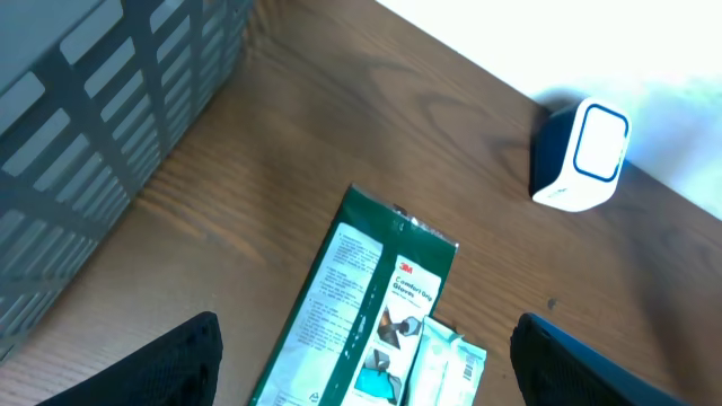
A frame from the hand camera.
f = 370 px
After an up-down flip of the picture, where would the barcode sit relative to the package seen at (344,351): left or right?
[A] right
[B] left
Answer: A
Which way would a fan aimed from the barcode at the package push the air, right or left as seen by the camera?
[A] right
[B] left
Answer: B
